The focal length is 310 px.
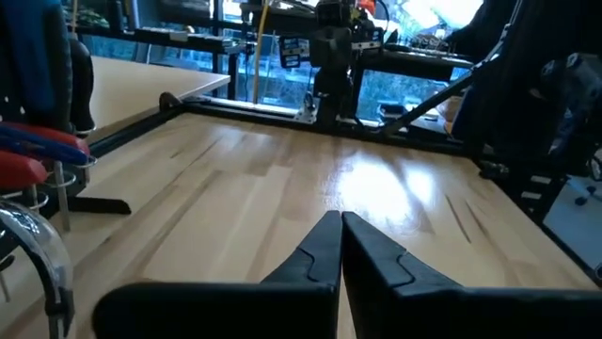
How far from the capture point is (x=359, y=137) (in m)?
0.77

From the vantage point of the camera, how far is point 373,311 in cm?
6.5

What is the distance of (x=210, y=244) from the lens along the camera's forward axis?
0.35 m

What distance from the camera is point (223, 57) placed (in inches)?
103.76

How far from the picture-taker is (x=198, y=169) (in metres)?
0.52

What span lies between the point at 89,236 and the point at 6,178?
0.587ft

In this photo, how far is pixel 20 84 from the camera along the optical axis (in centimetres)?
20.1

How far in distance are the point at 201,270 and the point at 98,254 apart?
0.362 ft

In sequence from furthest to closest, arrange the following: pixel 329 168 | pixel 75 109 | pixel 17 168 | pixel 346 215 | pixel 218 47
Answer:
pixel 218 47, pixel 329 168, pixel 75 109, pixel 17 168, pixel 346 215

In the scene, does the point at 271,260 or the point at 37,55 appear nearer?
the point at 37,55

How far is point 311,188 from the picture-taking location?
1.655 feet

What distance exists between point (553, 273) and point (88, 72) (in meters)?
0.56

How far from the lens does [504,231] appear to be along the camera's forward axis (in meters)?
0.46

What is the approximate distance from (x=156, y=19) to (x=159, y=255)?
2.65 metres

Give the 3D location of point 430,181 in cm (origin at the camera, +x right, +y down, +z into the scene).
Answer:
(24.8, 1.7, 59.5)

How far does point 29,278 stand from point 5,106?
16.6 centimetres

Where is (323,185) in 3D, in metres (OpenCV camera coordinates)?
(0.033, 0.021, 0.520)

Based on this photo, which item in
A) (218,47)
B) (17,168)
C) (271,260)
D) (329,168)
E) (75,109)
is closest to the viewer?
(17,168)

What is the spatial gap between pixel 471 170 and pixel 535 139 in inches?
8.92

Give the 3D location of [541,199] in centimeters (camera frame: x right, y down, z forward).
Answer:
(59.4, 6.6, 75.3)

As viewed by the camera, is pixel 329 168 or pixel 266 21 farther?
pixel 266 21

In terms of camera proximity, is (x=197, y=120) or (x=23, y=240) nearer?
(x=23, y=240)

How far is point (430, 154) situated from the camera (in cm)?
73.8
